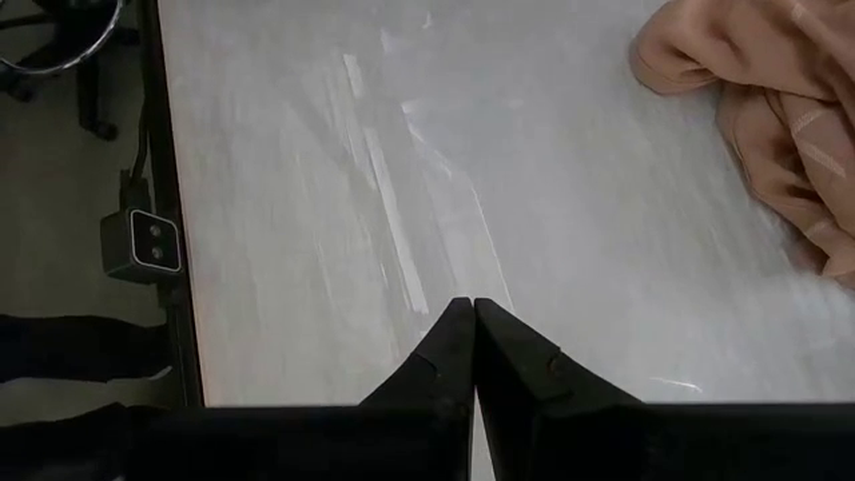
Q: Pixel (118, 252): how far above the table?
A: 5.3 cm
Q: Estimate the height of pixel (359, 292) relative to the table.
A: 0.0 cm
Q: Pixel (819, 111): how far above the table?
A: 4.2 cm
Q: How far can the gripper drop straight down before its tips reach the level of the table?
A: 20.5 cm
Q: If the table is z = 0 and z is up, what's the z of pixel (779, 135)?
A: 2.3 cm
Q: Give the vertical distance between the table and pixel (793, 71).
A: 4.6 cm
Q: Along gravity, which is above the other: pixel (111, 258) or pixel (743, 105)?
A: Pixel (111, 258)
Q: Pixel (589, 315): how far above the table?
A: 0.0 cm
